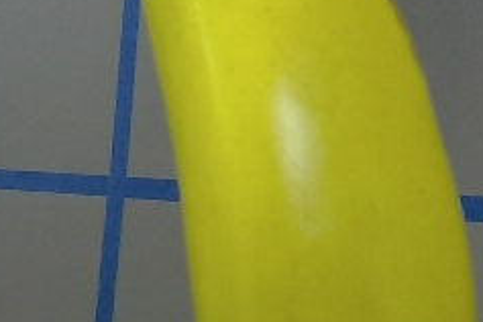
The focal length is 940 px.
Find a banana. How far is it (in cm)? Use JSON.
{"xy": [331, 282], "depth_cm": 10.5}
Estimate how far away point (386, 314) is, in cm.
10.4
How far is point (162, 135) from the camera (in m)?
0.472
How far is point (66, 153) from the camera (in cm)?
50.4
